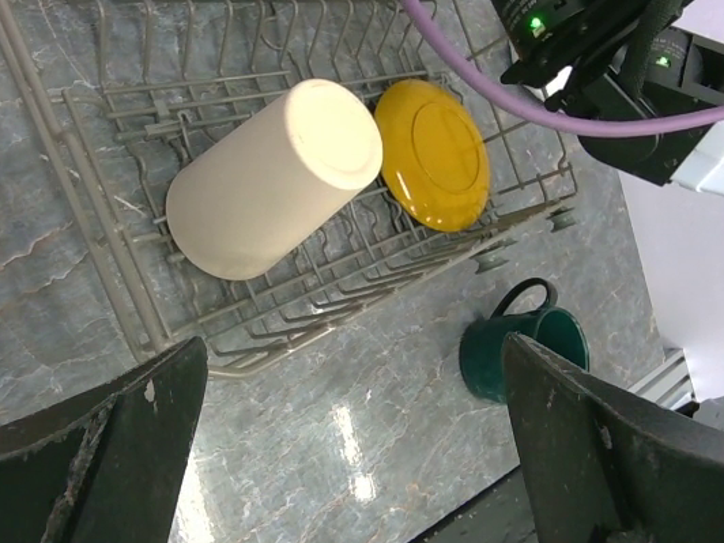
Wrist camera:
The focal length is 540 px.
Input: depth check: the cup near <272, 176> vs the spot at <230, 3>, which is farther
Answer in a sentence.
Output: The spot at <230, 3>, it's more distant.
Input: From this vantage point, how far off is the spot at <222, 227>? Tell me briefly.
Output: About 30.7 cm from the camera.
Input: So how far away from us is the spot at <46, 291> in this picture? Tell me briefly.
Output: Looks like 30.2 cm.
Input: Report the depth value at the spot at <128, 361>. Tell me briefly.
Output: Depth: 32.3 cm.
Input: distance from camera to the spot at <426, 55>? Tell me briefly.
Output: Approximately 55.6 cm.
